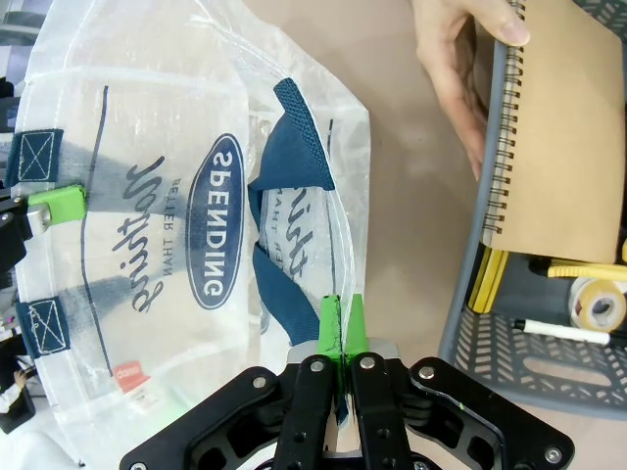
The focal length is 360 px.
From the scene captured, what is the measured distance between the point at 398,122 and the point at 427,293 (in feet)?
0.54

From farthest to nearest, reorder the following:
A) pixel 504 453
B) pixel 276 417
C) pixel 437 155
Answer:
pixel 437 155
pixel 276 417
pixel 504 453

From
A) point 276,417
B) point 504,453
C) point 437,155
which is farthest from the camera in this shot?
point 437,155

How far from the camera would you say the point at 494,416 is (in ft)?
0.24

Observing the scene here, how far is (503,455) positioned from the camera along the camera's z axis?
0.06 m

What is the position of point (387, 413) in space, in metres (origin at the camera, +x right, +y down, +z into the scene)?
(0.017, 0.042, 0.080)

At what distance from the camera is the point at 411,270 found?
0.33 metres

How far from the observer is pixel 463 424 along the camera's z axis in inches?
3.20

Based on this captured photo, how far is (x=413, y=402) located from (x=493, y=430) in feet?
0.10

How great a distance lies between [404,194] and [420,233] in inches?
1.57

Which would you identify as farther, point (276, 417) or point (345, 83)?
point (345, 83)

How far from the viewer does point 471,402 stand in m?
0.08

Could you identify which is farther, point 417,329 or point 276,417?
point 417,329

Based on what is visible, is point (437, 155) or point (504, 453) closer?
point (504, 453)

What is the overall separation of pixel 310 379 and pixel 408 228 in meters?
0.25

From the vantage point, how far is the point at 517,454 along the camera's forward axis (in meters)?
0.06

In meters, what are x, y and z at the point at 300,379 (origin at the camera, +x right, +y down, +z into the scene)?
(-0.005, 0.040, 0.099)

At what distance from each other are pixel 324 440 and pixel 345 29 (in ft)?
1.22

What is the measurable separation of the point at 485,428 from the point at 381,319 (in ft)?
0.90

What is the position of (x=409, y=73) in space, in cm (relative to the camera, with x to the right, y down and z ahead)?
(8.8, -16.3, 31.0)

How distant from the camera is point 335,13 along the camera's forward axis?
33.1cm

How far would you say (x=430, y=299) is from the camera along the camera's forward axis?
1.063 ft

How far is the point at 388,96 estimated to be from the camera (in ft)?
1.05
